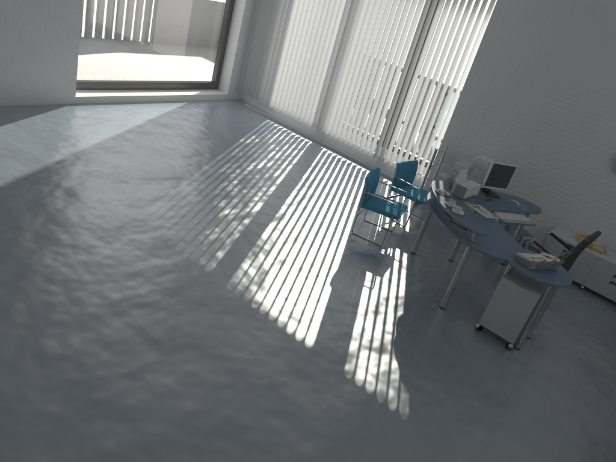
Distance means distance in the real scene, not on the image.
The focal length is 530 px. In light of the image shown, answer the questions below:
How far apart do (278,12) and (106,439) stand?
25.7 ft

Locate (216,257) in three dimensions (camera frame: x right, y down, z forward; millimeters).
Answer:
(-855, 246, 5008)

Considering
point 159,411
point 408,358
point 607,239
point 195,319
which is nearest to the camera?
point 159,411

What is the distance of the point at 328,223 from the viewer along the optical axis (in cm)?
632

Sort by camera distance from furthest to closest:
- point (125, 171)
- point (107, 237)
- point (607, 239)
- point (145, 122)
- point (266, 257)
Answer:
point (145, 122), point (607, 239), point (125, 171), point (266, 257), point (107, 237)

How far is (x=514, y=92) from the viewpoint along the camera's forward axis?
6.99 meters

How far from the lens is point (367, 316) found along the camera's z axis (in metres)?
4.80

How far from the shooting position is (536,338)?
524 centimetres

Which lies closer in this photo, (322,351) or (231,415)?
(231,415)

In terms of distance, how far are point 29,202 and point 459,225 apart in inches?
162

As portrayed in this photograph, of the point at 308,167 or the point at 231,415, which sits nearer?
the point at 231,415

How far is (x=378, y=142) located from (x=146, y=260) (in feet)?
17.4

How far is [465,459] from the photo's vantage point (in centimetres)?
359

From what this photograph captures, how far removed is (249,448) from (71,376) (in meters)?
1.20

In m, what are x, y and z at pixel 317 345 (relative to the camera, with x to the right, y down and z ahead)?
(0.07, 0.91, 4.24)

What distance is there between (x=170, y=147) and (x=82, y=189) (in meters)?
1.83

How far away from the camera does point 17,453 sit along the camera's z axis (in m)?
2.80

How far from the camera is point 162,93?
8.84m

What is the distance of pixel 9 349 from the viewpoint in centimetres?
340

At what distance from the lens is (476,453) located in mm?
3666

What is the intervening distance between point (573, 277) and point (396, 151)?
316 cm

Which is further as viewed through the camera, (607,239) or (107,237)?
(607,239)

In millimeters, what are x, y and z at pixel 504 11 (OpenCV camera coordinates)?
(2524, -2825, 6855)
